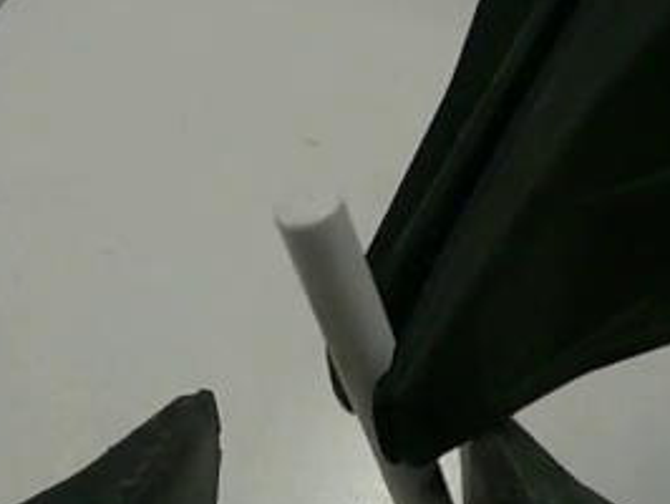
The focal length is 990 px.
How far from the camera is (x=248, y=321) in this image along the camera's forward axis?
508 millimetres

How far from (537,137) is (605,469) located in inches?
15.46

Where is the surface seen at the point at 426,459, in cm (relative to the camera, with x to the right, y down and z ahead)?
(1.2, 2.6, 12.3)

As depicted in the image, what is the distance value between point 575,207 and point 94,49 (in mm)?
536

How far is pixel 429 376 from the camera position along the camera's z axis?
118mm

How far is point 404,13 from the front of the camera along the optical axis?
652 mm

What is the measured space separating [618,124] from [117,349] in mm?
409

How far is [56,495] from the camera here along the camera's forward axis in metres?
0.104

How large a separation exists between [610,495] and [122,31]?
397 millimetres

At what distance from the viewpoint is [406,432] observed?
0.120 m

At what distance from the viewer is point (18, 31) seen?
61.4 cm

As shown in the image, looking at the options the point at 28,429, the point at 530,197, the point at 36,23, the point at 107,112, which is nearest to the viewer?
the point at 530,197

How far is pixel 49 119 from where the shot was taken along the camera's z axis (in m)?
0.576

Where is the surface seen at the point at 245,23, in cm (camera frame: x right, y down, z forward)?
(-5.6, -14.3, 63.3)

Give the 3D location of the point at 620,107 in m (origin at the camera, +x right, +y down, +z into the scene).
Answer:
(0.033, -0.017, 0.114)

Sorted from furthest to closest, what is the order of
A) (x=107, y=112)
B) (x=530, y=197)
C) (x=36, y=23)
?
(x=36, y=23)
(x=107, y=112)
(x=530, y=197)

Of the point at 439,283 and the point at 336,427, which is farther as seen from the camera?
the point at 336,427

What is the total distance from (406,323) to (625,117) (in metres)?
0.037

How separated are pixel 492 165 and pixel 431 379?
28mm

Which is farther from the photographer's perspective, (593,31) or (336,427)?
(336,427)

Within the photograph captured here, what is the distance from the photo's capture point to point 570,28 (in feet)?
0.393

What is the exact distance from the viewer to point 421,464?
125 millimetres

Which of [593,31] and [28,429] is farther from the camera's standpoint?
[28,429]
